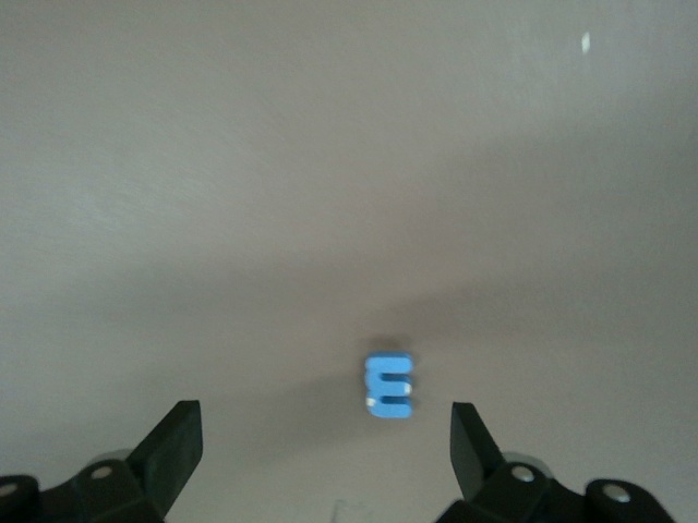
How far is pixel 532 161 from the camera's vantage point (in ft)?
0.680

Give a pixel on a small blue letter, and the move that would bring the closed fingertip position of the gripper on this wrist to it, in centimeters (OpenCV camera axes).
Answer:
[389,386], offset (3.1, 0.4, 6.7)

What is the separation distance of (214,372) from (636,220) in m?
0.240

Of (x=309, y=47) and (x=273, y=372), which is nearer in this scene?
(x=309, y=47)

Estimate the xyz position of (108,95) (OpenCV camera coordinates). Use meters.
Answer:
(-0.125, -0.088, 0.214)

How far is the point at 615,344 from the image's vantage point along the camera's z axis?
0.735 feet

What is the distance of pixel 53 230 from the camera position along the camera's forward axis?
23.2 cm

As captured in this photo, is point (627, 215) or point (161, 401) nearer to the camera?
point (627, 215)

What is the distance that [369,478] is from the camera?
0.252m

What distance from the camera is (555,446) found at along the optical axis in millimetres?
239

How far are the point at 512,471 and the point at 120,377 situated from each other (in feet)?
0.753

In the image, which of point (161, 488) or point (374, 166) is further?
point (374, 166)

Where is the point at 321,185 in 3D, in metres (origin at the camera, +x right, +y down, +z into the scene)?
(-0.016, -0.041, 0.217)

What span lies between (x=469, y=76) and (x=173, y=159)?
0.154m

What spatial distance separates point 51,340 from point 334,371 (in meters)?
0.168

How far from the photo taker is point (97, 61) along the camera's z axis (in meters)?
0.211

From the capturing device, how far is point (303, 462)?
0.253 m

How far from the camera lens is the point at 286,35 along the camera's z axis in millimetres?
202
